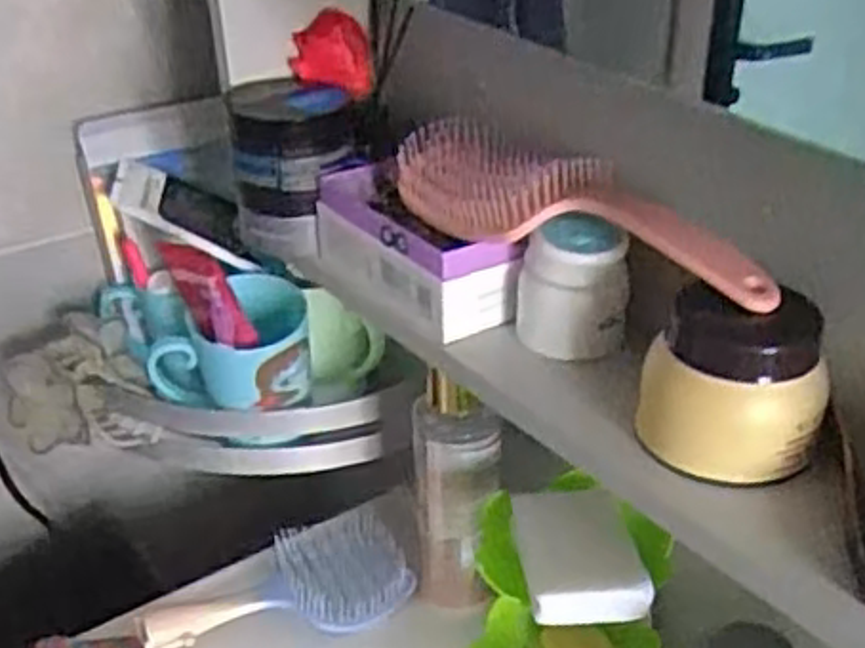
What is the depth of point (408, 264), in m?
0.556
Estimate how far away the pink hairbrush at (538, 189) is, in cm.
51.1
